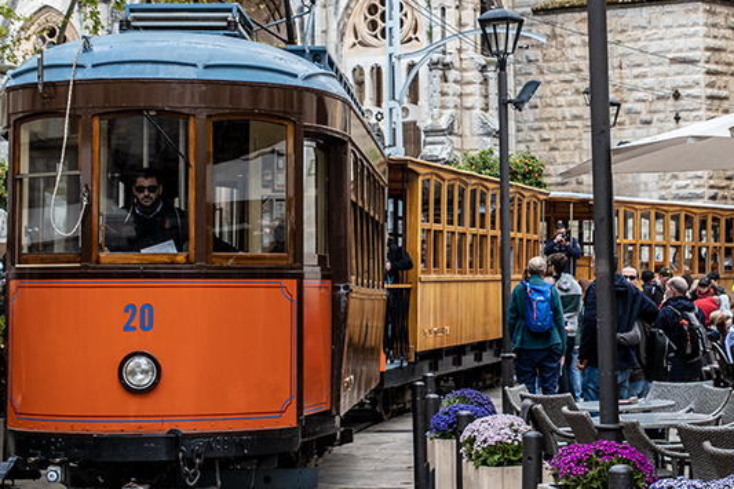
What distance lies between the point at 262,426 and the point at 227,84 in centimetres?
210

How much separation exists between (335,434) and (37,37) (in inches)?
1185

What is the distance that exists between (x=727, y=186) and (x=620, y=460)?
29.8 m

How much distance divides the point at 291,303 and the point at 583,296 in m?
6.56

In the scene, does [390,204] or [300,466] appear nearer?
[300,466]

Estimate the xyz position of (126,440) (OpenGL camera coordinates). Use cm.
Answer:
(-142, -115, -915)

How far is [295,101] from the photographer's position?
965 centimetres

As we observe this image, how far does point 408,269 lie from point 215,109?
285 inches

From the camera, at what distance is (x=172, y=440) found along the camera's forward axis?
9.15 metres

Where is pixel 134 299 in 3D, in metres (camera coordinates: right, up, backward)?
(-1.39, -0.33, -9.22)

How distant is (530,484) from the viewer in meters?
7.78

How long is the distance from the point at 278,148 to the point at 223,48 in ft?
2.36

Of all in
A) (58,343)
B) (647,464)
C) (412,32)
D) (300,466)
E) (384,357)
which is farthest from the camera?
(412,32)

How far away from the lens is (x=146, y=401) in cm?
916

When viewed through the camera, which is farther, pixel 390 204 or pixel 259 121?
pixel 390 204

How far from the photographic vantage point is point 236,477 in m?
9.75

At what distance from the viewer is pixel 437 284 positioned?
679 inches

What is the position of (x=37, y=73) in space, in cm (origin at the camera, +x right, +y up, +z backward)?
(-204, 106, -954)

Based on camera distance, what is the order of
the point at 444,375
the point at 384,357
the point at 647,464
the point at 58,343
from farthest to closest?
the point at 444,375, the point at 384,357, the point at 58,343, the point at 647,464

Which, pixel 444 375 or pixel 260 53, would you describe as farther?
pixel 444 375

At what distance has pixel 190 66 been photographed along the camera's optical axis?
370 inches

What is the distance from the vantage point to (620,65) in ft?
119

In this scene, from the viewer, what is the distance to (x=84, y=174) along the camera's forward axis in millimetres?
9326
